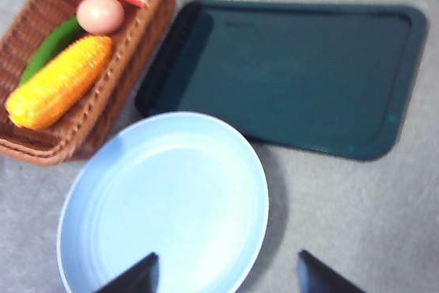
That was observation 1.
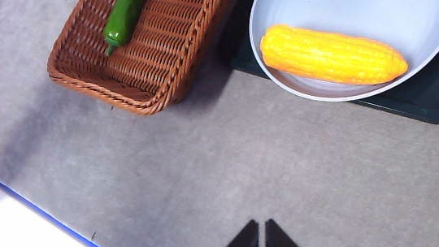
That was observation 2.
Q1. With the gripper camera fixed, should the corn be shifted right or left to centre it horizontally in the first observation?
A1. right

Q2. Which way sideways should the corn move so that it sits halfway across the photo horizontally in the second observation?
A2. left

